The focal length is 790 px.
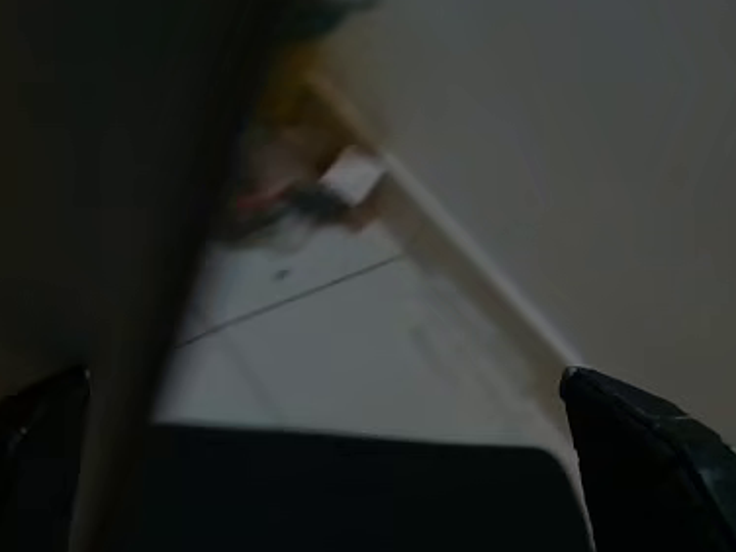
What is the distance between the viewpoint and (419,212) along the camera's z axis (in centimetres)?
115.8

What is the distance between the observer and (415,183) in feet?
3.787

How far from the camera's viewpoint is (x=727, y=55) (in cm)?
86.2

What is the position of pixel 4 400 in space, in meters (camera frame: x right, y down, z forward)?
(-0.042, 0.014, 0.086)

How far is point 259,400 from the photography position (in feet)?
3.027

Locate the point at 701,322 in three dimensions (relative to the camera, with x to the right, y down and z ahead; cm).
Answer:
(37.2, 5.2, 93.1)

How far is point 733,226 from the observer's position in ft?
2.916

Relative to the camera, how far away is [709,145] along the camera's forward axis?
0.883 meters

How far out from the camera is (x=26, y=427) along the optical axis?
8.2 cm

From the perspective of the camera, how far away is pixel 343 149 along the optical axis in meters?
1.169

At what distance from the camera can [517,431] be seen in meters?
1.055

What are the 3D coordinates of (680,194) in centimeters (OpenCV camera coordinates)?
(33.9, -8.9, 91.0)
